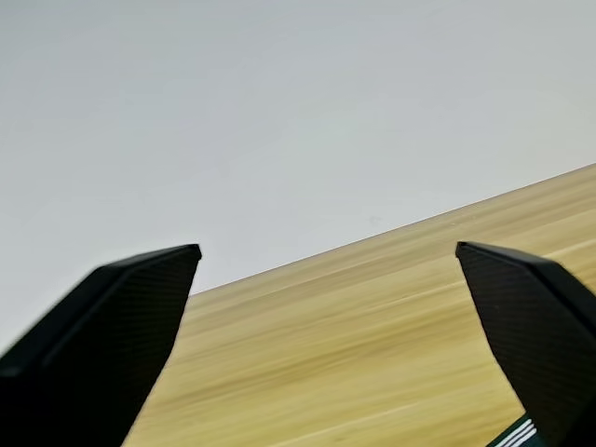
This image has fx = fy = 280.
how far away is the surface at [435, 180] from the camera in this shot
In centimeters, please. Tell me briefly.
The surface at [435, 180] sits 62.7 centimeters from the camera.

Say the depth of the surface at [99, 222]. In centimeters, please. Tell me briefly.
The surface at [99, 222] sits 63.1 centimeters from the camera.

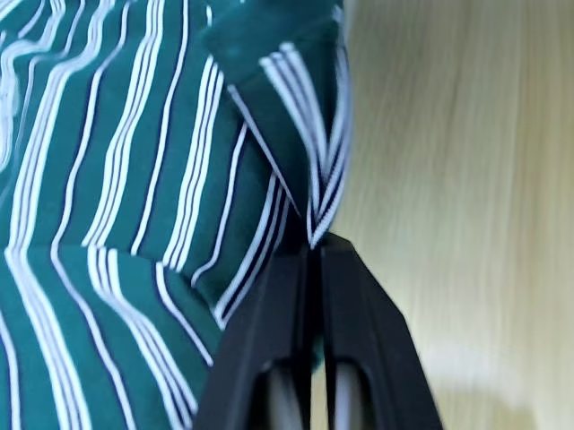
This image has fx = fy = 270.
how far away is the surface at [437, 298] from the camera in this shot
In centimeters, please. Tell me briefly.
The surface at [437, 298] sits 14.3 centimeters from the camera.

Say the depth of the surface at [25, 253]. In centimeters, please. Tell me briefly.
The surface at [25, 253] sits 13.5 centimeters from the camera.

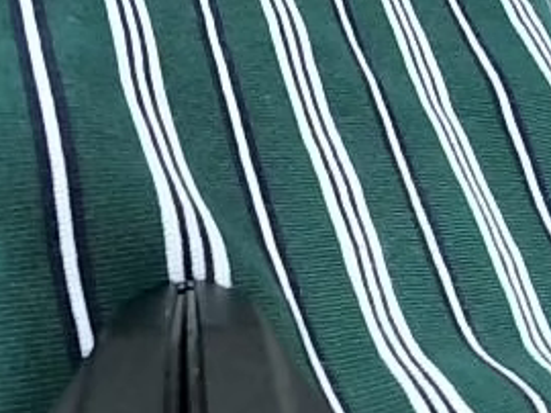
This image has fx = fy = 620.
how far away is the surface at [7, 277] from the camera in this shot
In centimeters, please. Tell me briefly.
The surface at [7, 277] sits 9.0 centimeters from the camera.

Say the depth of the surface at [186, 236]. In centimeters, please. Tell me briefly.
The surface at [186, 236] sits 10.7 centimeters from the camera.

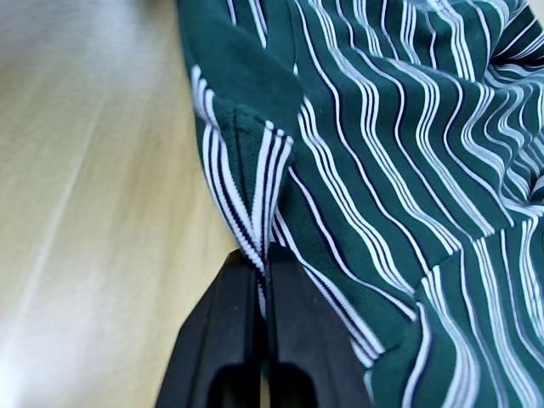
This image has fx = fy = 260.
how far away is the surface at [203, 322] from the camera in this shot
In centimeters, please. Tell me briefly.
The surface at [203, 322] sits 6.4 centimeters from the camera.

Say the depth of the surface at [270, 82]. In centimeters, please. Tell me briefly.
The surface at [270, 82] sits 13.6 centimeters from the camera.

